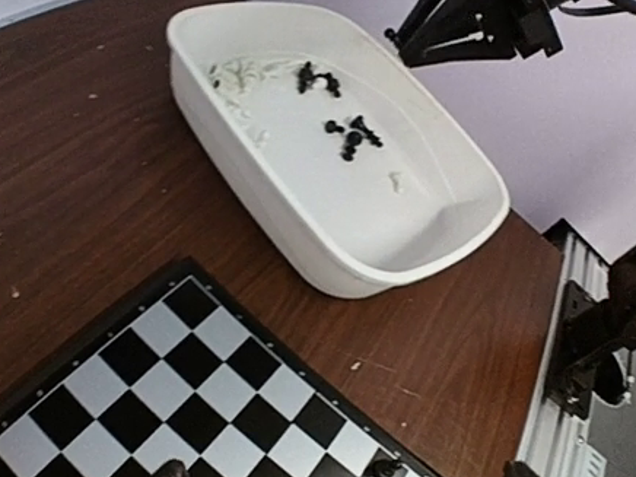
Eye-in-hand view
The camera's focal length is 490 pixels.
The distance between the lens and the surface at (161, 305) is 33.8 centimeters.
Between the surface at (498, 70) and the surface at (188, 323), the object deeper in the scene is the surface at (498, 70).
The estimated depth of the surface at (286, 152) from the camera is 50.7 centimeters.
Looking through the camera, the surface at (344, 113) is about 59.1 centimeters away.
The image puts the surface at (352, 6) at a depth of 66.2 centimeters.
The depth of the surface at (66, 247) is 34.6 centimeters.
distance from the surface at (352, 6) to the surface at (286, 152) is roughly 30.4 centimeters
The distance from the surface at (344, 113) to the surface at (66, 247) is 37.1 centimeters.
